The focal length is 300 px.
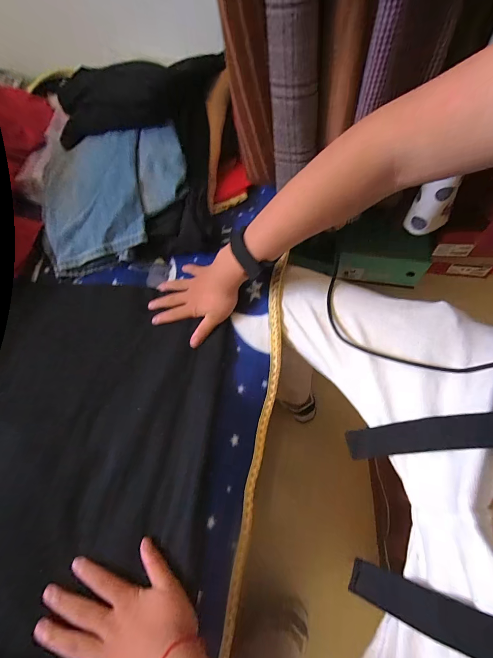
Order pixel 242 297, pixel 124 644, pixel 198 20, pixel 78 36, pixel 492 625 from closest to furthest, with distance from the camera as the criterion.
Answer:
pixel 492 625
pixel 124 644
pixel 242 297
pixel 198 20
pixel 78 36

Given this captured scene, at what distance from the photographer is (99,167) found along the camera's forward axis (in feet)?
1.707

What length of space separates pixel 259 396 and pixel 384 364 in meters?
0.177

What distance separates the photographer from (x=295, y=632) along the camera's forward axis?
1.982 feet

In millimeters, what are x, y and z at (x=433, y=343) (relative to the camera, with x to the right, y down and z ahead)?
(209, 16, 333)

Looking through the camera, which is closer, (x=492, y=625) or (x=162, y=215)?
(x=492, y=625)

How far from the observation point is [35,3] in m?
0.715

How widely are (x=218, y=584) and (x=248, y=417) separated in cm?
18.9

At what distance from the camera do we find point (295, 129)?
404mm

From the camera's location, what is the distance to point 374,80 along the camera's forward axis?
0.339m

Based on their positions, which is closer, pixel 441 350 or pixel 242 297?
pixel 441 350

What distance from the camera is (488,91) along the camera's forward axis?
0.595 ft

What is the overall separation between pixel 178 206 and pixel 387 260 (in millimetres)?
615

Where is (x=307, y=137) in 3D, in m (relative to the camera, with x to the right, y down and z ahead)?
(0.085, -0.264, 0.412)

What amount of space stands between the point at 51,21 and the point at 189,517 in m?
1.161

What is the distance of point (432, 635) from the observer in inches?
9.47

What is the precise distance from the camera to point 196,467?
0.418 metres

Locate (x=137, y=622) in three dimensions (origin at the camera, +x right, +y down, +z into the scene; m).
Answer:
(-0.108, 0.291, 0.296)

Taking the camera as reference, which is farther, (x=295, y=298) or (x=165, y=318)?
(x=165, y=318)

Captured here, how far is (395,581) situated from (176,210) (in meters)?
0.548

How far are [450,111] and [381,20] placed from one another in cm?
20.5

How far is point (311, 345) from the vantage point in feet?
1.381

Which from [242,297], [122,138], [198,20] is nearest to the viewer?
[242,297]
